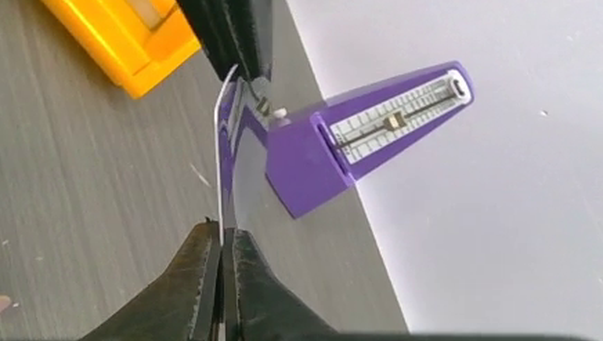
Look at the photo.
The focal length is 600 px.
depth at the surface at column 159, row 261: 41 centimetres
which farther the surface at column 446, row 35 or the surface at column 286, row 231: the surface at column 446, row 35
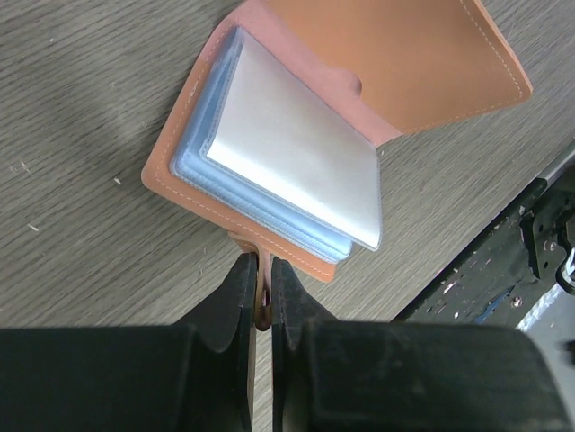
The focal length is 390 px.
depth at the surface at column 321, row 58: 17 centimetres
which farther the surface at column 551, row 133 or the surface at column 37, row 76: the surface at column 551, row 133
